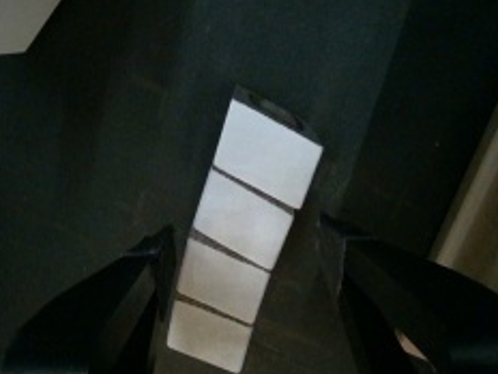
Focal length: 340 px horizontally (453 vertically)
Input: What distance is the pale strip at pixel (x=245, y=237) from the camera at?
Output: Approximately 143mm.
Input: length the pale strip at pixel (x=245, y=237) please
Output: Roughly 37mm.
